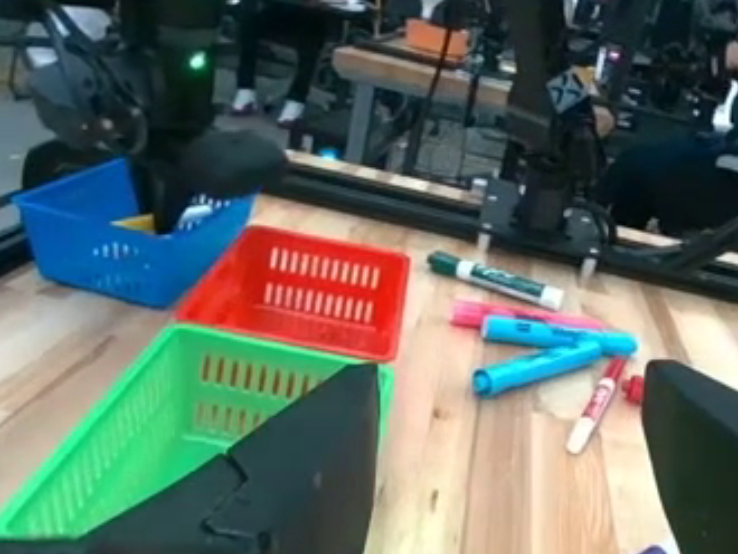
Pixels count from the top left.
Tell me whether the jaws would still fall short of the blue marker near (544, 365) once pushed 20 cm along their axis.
Yes.
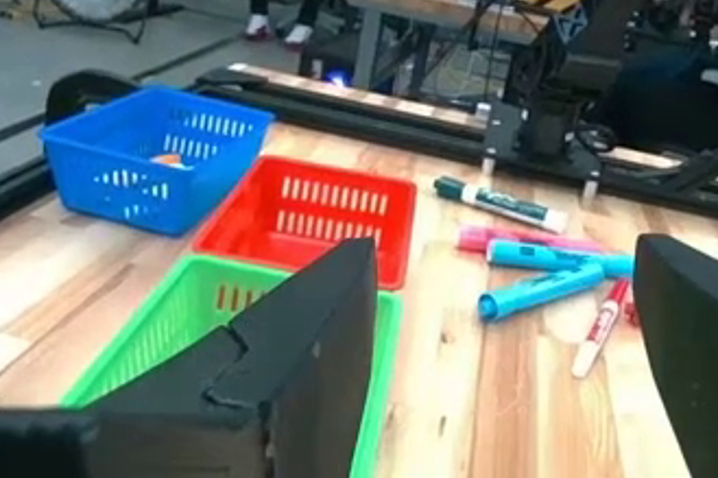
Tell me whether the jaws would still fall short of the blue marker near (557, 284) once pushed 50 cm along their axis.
No.
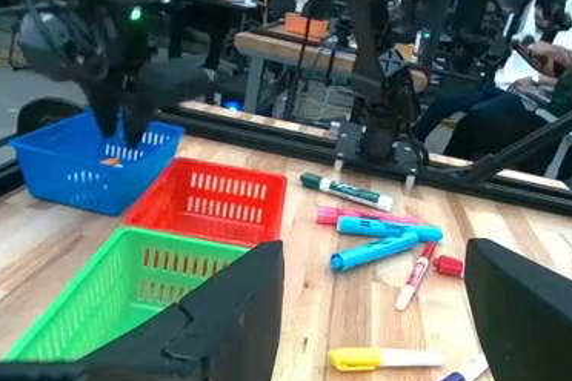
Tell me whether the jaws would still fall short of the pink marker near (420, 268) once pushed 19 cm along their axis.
Yes.
